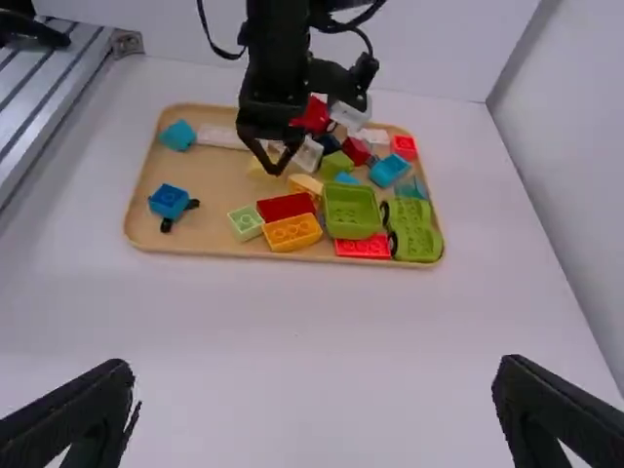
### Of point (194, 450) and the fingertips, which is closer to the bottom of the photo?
Point (194, 450).

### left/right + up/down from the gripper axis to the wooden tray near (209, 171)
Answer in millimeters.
139 millimetres to the left; 66 millimetres down.

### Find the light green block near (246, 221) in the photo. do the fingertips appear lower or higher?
Lower.

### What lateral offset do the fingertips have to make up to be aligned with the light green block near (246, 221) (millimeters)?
79 millimetres to the left.

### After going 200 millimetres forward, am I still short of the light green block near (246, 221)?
Yes.

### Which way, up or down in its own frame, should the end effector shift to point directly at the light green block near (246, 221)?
Down.

